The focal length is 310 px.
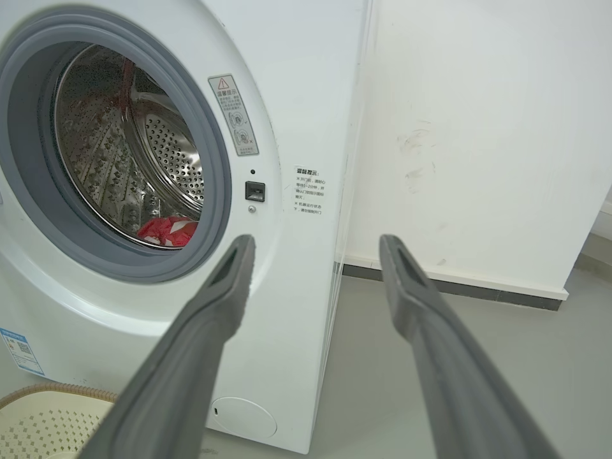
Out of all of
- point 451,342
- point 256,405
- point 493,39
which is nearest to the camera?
point 451,342

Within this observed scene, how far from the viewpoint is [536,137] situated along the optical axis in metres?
0.777

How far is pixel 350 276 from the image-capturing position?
104.9 cm

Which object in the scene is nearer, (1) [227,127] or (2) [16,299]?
(1) [227,127]

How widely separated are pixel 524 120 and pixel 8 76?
1.005m

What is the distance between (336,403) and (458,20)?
2.991ft

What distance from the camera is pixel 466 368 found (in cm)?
6.5

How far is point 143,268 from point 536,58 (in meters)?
0.944

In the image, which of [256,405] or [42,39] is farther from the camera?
[256,405]

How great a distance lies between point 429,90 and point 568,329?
80.0 centimetres

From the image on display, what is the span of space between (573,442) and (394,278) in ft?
2.664

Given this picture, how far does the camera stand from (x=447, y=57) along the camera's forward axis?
75.4cm

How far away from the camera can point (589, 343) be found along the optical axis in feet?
2.705

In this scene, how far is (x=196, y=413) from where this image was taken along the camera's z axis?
63mm

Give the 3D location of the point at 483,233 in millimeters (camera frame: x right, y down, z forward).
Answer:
(522, 12, 903)

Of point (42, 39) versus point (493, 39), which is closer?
point (42, 39)

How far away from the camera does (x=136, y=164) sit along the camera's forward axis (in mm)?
786

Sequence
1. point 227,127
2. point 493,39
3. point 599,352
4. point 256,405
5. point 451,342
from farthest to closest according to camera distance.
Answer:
point 599,352 → point 493,39 → point 256,405 → point 227,127 → point 451,342

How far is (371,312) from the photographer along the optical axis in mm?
900

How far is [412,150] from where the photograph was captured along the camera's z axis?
2.838ft

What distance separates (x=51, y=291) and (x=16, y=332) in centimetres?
16.8

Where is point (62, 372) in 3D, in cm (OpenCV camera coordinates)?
(-46.3, 27.2, 58.4)

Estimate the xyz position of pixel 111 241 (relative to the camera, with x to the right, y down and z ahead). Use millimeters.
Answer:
(-324, 20, 521)
